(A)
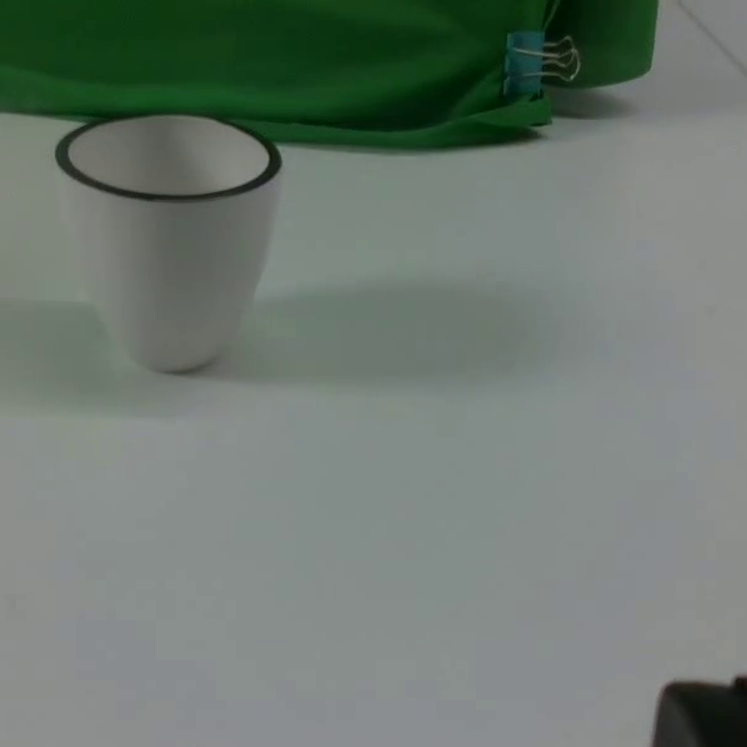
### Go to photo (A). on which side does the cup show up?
left

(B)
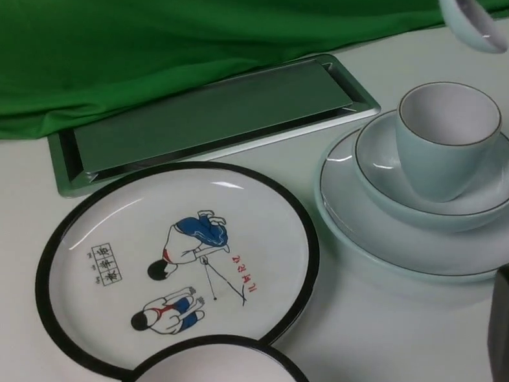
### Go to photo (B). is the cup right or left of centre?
right

